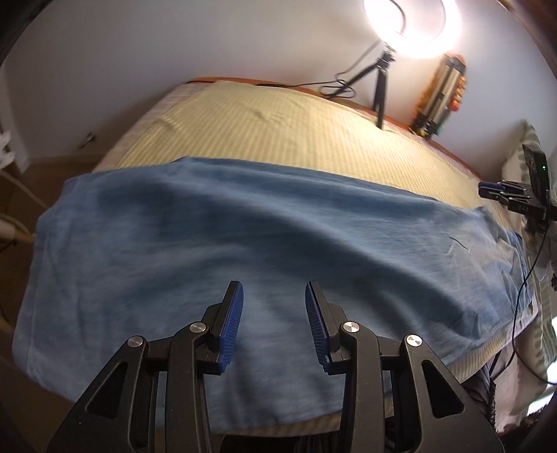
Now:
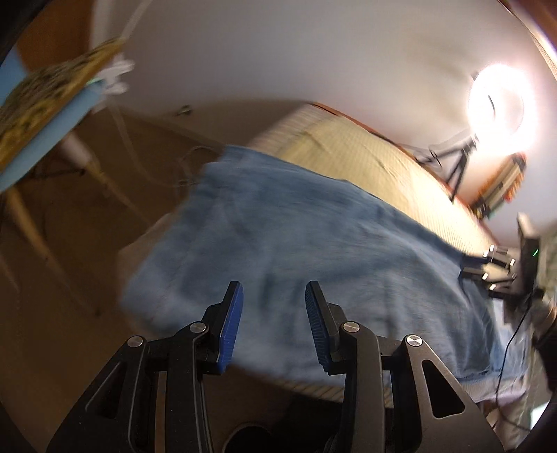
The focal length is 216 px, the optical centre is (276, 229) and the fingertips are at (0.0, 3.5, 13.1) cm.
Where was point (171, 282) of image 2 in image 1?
[29, 339]
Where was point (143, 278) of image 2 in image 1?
[17, 338]
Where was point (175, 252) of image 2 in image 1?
[28, 310]
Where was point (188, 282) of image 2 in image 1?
[36, 337]
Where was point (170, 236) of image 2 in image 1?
[25, 298]
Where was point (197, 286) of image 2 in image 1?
[41, 339]
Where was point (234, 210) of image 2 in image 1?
[51, 256]
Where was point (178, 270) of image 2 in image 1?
[30, 327]
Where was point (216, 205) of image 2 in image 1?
[43, 256]
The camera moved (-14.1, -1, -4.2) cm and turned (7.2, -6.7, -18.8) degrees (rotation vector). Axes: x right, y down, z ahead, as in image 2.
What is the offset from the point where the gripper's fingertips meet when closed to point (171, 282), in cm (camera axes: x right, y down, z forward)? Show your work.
Match in image 1: (29, 339)
Lens distortion: too large to triangulate
Estimated depth ≈ 13.2 cm
Right of the camera ≈ -7.2 cm
Down from the camera ≈ 3.6 cm
From the fingertips = (right, down, depth) - fingertips = (-7.2, 3.6, 13.2) - (0.0, 3.5, 13.1) = (-7.2, 0.1, 0.1) cm
Is that point where the fingertips would close? no
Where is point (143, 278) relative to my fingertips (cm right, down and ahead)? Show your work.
Match in image 1: (17, 338)
Lens distortion: too large to triangulate
Estimated depth ≈ 12.6 cm
Right of the camera ≈ -9.2 cm
Down from the camera ≈ 3.3 cm
From the fingertips = (right, down, depth) - fingertips = (-9.2, 3.3, 12.6) - (0.0, 3.5, 13.1) = (-9.2, -0.2, -0.5) cm
Is that point where the fingertips would close? no
